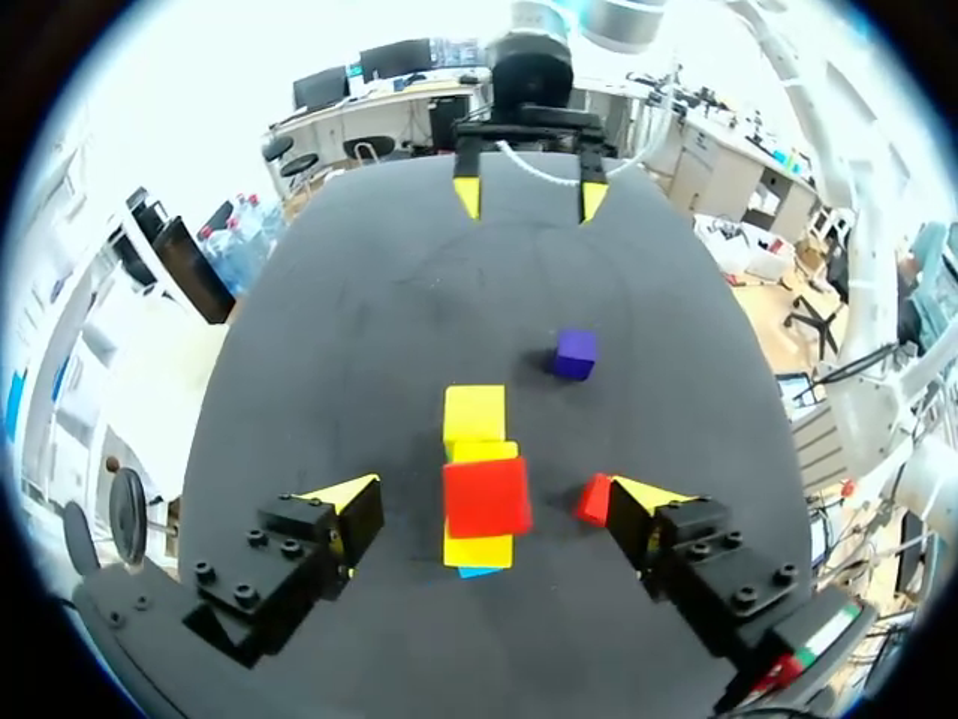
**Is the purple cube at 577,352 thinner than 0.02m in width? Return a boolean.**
False

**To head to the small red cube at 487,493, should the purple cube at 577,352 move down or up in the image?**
down

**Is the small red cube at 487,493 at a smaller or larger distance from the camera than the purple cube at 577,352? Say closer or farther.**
closer

